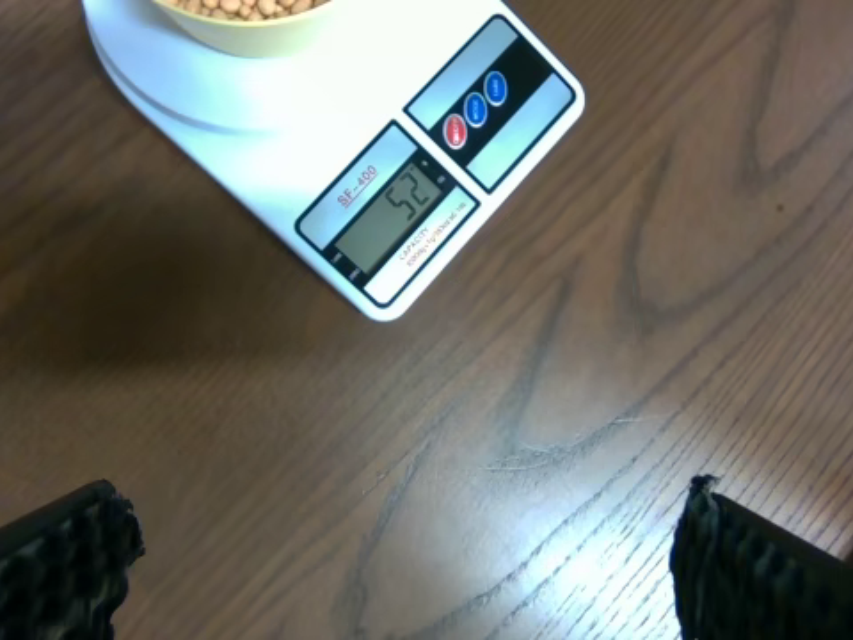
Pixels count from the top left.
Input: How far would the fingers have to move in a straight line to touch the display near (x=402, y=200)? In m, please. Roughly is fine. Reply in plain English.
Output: The gap from the gripper tips to the display near (x=402, y=200) is around 0.19 meters.
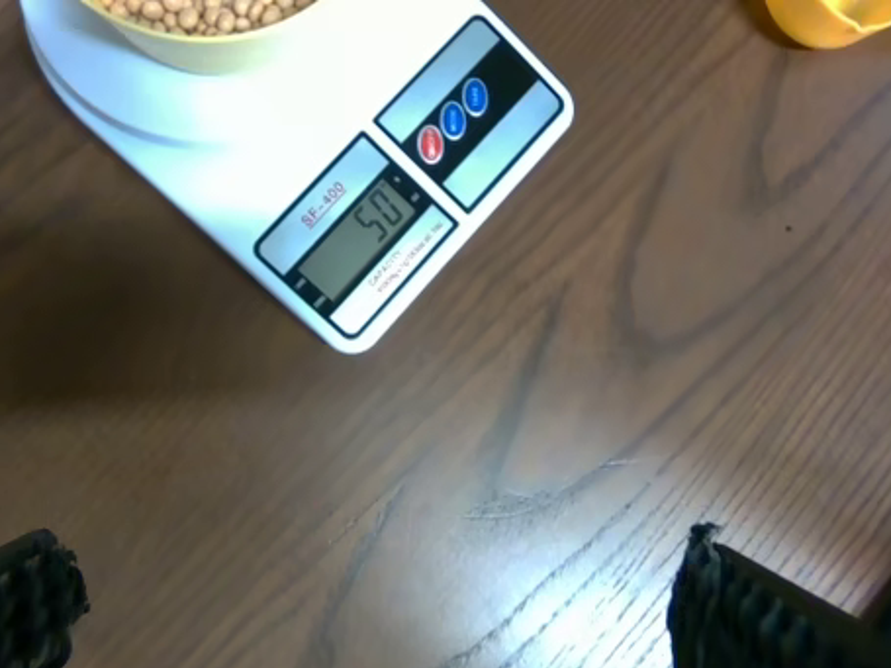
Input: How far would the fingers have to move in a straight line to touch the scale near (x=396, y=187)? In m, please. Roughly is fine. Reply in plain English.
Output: The gap from the gripper tips to the scale near (x=396, y=187) is around 0.20 meters.
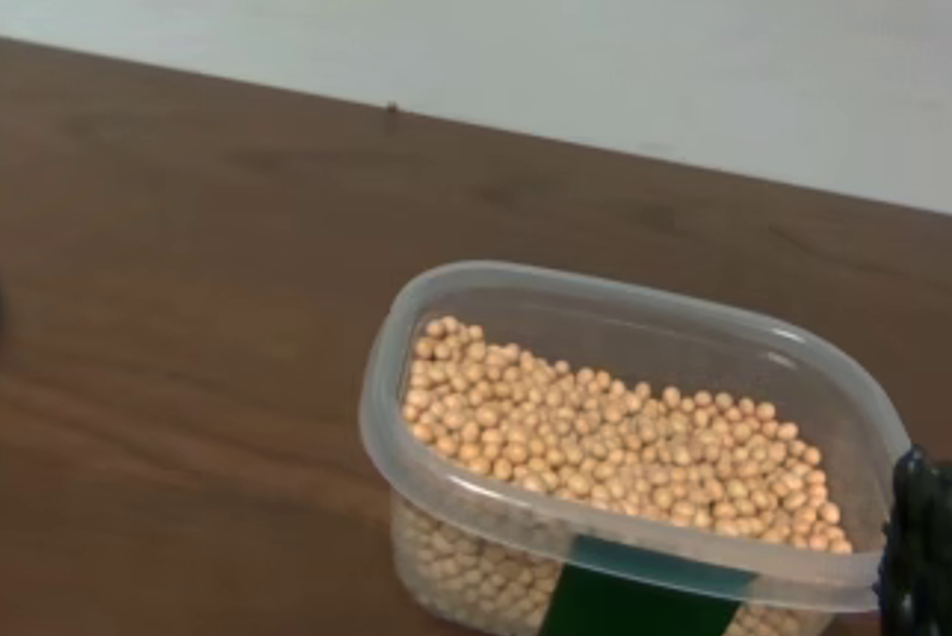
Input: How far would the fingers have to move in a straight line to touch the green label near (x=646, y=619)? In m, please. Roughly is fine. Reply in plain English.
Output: The gap from the gripper tips to the green label near (x=646, y=619) is around 0.19 meters.
